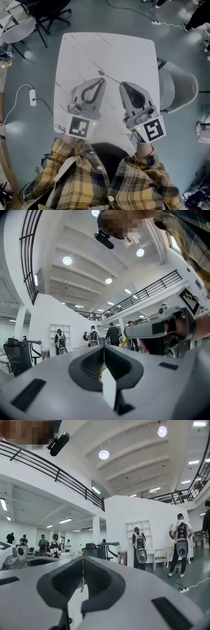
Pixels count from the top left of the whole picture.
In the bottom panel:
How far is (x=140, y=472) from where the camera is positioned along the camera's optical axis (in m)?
4.785

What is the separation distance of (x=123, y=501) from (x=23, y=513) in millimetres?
5360

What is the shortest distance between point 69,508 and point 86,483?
1.650 m

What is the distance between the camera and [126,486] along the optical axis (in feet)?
20.056

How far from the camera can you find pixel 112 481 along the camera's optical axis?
5.633 metres

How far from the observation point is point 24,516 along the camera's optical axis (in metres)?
2.537

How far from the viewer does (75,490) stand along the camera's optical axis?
243.3 cm

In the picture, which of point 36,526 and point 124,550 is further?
point 36,526

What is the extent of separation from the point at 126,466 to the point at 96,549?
18.663 ft

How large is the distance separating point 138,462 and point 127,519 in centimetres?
424.5

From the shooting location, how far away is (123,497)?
12.246 ft

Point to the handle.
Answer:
(82,588)

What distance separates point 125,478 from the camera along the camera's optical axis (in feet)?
17.570

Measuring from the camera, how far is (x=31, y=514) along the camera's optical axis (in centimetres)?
255.0

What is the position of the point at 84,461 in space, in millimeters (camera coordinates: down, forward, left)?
(-3632, 3188, 984)

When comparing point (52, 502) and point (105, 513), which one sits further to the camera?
point (105, 513)

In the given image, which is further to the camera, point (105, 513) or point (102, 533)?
point (102, 533)

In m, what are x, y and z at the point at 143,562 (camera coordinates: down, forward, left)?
(1.161, 2.174, -1.250)
